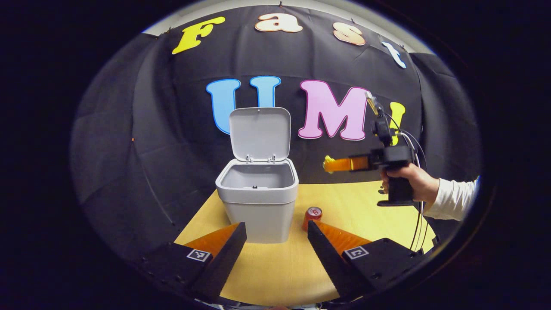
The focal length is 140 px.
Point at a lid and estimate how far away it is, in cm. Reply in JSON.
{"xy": [259, 124], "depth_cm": 41.2}
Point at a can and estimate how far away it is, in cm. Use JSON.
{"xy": [312, 214], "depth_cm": 43.0}
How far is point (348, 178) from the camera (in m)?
0.76
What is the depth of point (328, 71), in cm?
45.6
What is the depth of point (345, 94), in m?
0.50
